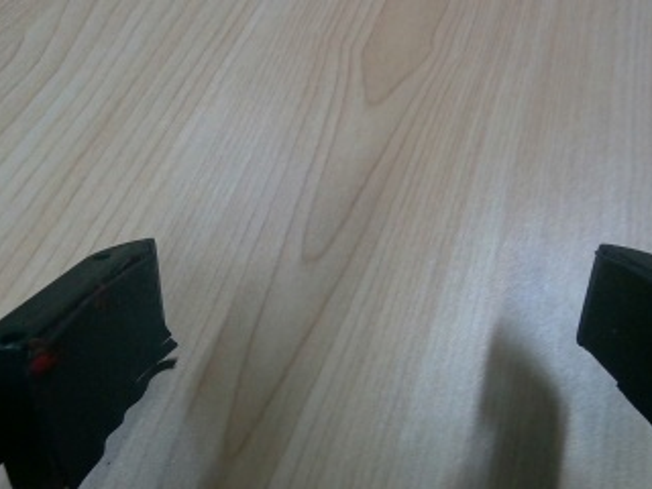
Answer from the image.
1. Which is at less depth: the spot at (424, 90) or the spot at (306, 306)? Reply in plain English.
Between the spot at (424, 90) and the spot at (306, 306), the one that comes first in depth is the spot at (306, 306).
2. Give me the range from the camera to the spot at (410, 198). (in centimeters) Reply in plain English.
Seen from the camera, the spot at (410, 198) lies at a depth of 12.8 cm.
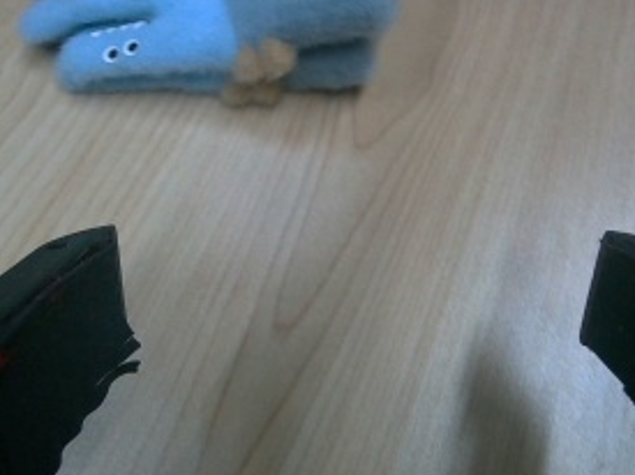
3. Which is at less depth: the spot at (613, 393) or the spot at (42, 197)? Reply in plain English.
Between the spot at (613, 393) and the spot at (42, 197), the one that comes first in depth is the spot at (613, 393).
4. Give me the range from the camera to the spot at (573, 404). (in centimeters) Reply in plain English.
Seen from the camera, the spot at (573, 404) lies at a depth of 11.5 cm.
